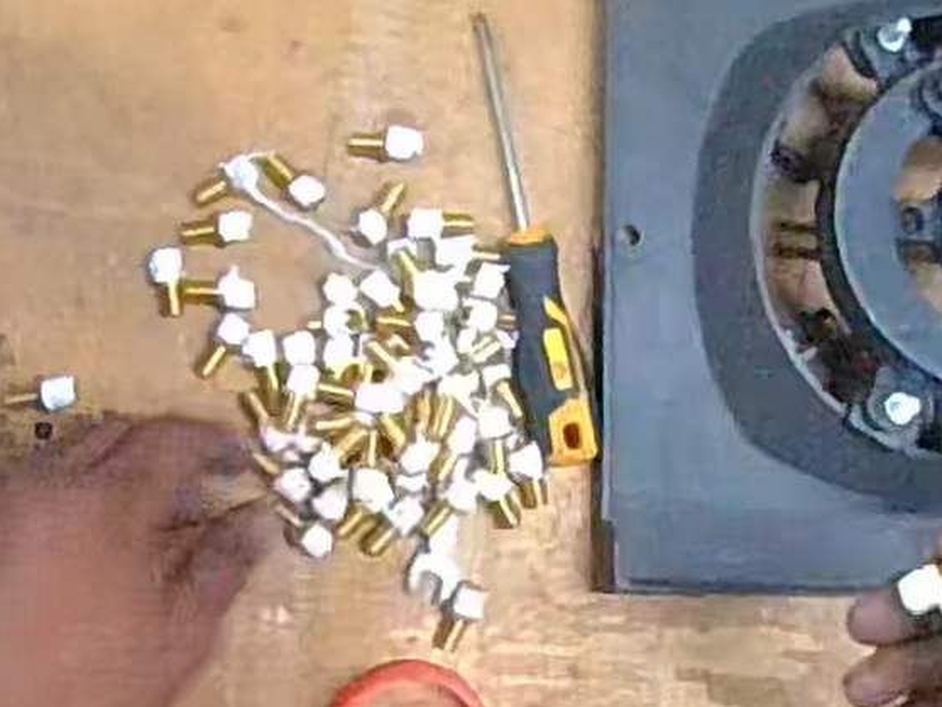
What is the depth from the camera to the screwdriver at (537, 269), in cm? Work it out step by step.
Opposite edges: (487, 17), (560, 469)
Actual span parallel to the image plane ~ 19.2 cm
Apparent span = sqrt((560 - 487)**2 + (469 - 17)**2) = 458 px
Focal length ~ 1200 px
Distance from the camera = focal length * actual span / apparent span = 1200 * 19.2 / 458 = 50.3 cm
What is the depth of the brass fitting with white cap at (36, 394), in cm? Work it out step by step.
Opposite edges: (3, 406), (78, 390)
Actual span parallel to the image plane ~ 3.1 cm
Apparent span = sqrt((78 - 3)**2 + (406 - 390)**2) = 77 px
Distance from the camera = focal length * actual span / apparent span = 1200 * 3.1 / 77 = 48.3 cm
